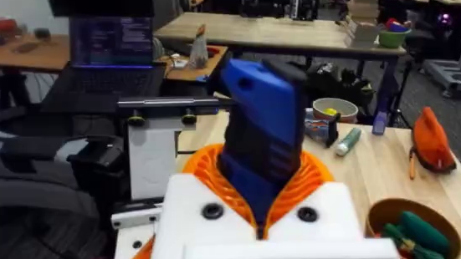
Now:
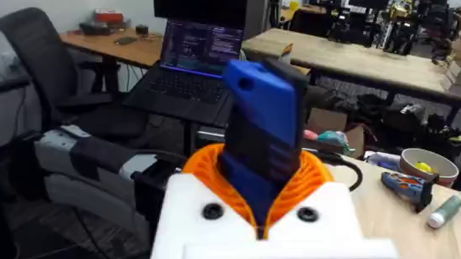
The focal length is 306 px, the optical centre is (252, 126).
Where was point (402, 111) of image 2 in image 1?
[318, 72]
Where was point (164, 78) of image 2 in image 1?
[80, 78]
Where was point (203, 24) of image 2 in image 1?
[109, 17]
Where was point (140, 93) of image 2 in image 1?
[58, 97]
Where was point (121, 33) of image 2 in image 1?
[19, 41]
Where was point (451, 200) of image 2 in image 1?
[352, 132]
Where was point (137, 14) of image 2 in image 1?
[32, 17]
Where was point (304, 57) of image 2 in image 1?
[221, 36]
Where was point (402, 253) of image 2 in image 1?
hidden
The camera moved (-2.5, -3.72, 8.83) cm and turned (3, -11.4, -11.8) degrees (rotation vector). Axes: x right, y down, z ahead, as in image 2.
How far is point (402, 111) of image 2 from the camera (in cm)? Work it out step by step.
Same point in image 1: (318, 72)
Lens distortion: small
Without the rotation = (318, 72) rotated by (-3, 11.4, 11.8) degrees = (393, 107)
Parallax in x = 393 − 402 = -9 px, too small to triangulate
Depth ≈ 257.5 cm
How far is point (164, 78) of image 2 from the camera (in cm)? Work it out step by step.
Same point in image 1: (80, 78)
Lens distortion: small
Without the rotation = (80, 78) rotated by (-3, 11.4, 11.8) degrees = (164, 72)
Parallax in y = 72 − 78 = -6 px, too small to triangulate
Depth ≈ 113.9 cm
